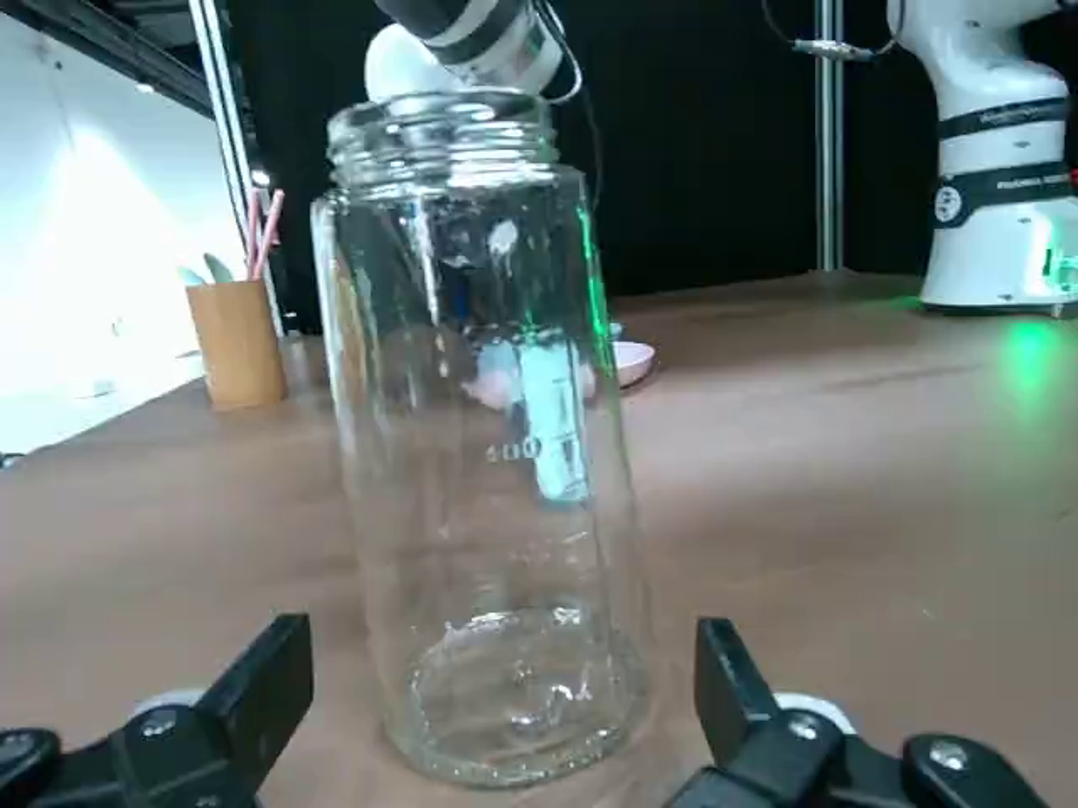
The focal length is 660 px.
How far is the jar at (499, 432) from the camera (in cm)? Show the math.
Real span ≈ 7.1 cm
Opposite edges: (343, 454), (620, 416)
Span in the image = sqrt((620 - 343)^2 + (454 - 416)^2) = 280 px
Distance from the camera = focal length * real span / span in the image = 660 * 7.1 / 280 = 16.7 cm
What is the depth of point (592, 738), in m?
0.177
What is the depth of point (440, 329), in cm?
14.7
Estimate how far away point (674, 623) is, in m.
0.228
